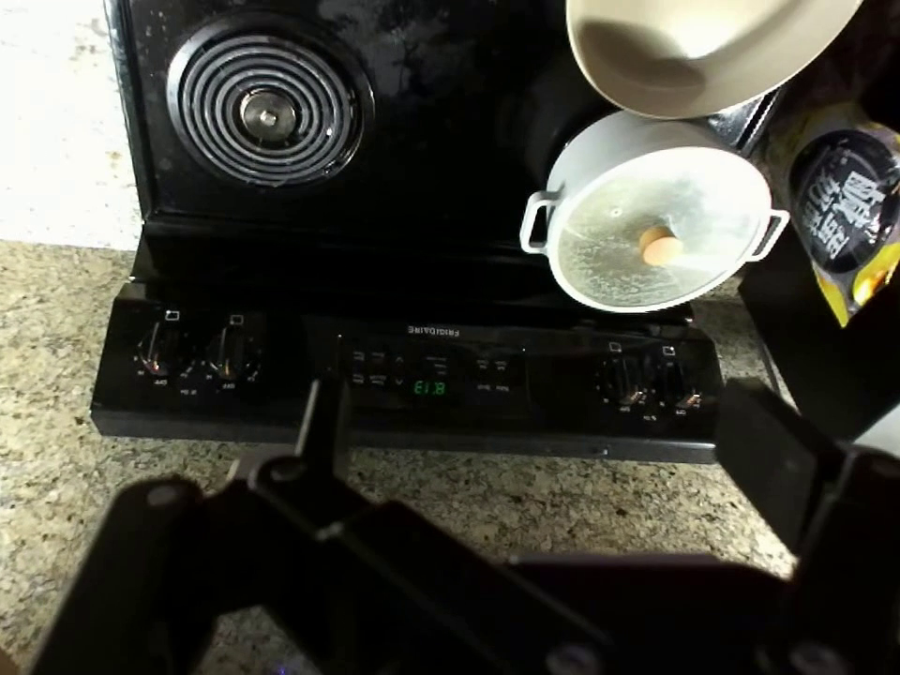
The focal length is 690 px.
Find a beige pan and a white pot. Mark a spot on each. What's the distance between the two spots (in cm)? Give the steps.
Beige pan: at (705, 56), depth ≈ 76.8 cm
White pot: at (602, 155), depth ≈ 76.7 cm
Difference in the image plane ≈ 15.9 cm
Depth difference = 76.8 - 76.7 = 0.1 cm
Straight-line distance = sqrt(difference in the image plane^2 + depth difference^2) = sqrt(15.9^2 + 0.1^2) = 15.9 cm
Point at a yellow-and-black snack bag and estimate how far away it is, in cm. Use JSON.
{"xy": [864, 211], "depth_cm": 73.8}
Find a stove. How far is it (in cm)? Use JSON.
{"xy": [442, 169], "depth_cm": 86.3}
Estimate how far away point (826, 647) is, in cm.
7.1
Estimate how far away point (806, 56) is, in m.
0.702
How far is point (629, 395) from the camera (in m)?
0.839
